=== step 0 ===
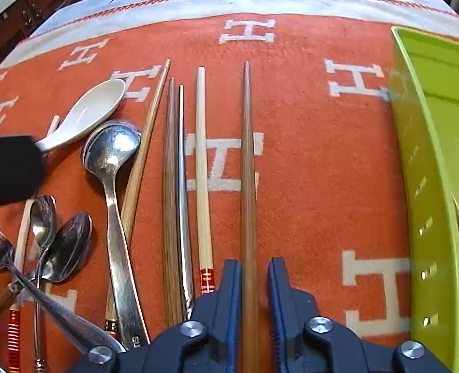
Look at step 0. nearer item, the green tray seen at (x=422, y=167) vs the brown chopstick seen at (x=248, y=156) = green tray
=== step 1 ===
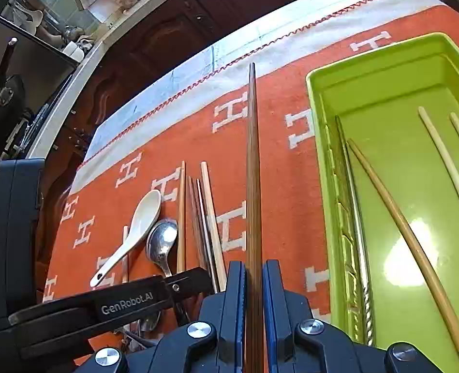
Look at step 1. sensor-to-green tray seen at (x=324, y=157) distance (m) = 0.163
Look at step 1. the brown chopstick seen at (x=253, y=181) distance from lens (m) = 0.151
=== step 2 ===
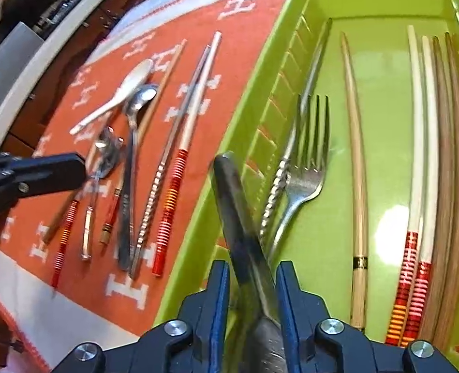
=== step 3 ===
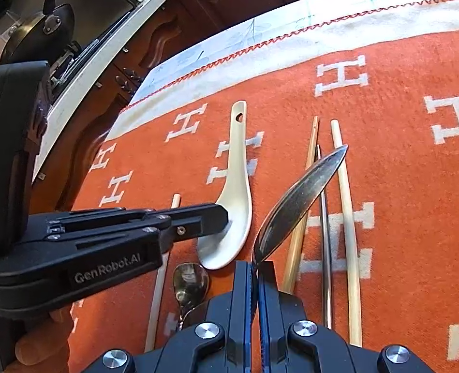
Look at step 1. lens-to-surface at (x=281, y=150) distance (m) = 0.250
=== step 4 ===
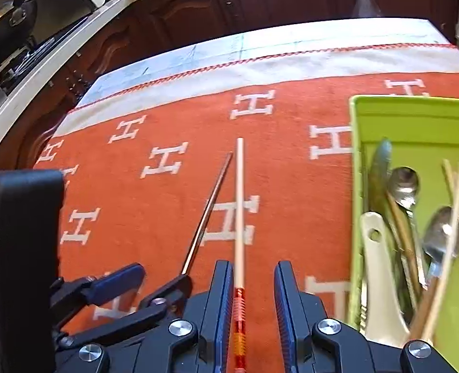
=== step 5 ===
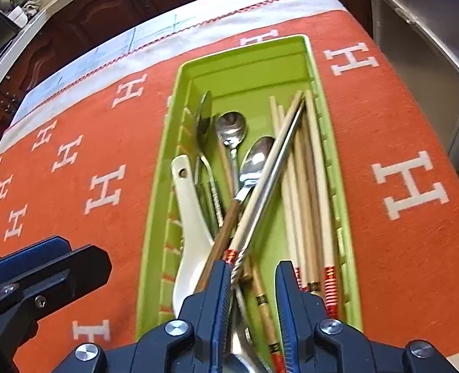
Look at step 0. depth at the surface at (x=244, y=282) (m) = 0.122
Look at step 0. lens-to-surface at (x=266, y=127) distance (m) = 0.170
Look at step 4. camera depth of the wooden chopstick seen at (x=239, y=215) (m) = 0.232
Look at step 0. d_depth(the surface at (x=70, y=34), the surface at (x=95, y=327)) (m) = 0.197
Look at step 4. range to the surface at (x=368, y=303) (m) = 0.142
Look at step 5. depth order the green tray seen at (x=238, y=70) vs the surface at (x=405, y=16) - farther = surface at (x=405, y=16)
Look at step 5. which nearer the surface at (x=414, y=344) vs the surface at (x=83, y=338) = surface at (x=414, y=344)
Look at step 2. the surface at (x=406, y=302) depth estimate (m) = 0.107
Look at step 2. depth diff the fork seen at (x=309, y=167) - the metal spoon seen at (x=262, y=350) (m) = 0.075
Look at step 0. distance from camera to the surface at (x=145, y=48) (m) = 0.243
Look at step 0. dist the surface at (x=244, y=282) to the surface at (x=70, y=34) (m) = 0.371
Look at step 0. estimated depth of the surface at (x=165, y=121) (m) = 0.185
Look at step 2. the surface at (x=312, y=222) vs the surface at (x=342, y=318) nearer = surface at (x=342, y=318)
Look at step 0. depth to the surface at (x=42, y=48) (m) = 0.307
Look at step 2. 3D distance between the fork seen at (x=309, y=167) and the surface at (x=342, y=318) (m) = 0.086
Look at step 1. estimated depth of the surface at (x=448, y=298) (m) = 0.119
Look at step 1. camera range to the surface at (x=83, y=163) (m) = 0.545
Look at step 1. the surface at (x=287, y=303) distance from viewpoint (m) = 0.089
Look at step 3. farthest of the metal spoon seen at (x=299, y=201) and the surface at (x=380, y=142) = surface at (x=380, y=142)
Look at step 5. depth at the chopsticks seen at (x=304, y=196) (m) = 0.190
